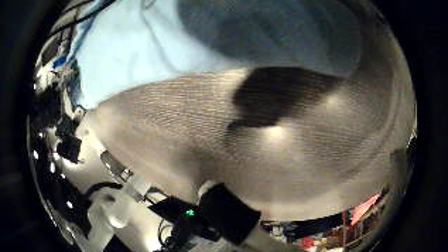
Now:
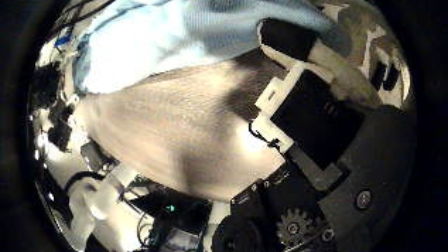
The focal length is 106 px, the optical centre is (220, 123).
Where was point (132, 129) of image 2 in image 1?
[133, 149]
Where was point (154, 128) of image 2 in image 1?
[152, 151]
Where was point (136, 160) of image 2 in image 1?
[146, 176]
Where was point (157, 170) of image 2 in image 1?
[168, 187]
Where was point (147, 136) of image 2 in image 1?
[148, 158]
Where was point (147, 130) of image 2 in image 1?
[146, 153]
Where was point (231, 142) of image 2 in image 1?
[249, 175]
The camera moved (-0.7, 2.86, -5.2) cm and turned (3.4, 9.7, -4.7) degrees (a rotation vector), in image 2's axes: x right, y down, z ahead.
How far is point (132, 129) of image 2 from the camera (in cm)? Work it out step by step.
In image 1: (133, 149)
Lens distortion: too large to triangulate
Depth ≈ 17.4 cm
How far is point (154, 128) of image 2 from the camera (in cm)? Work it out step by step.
In image 1: (152, 151)
Lens distortion: too large to triangulate
Depth ≈ 15.8 cm
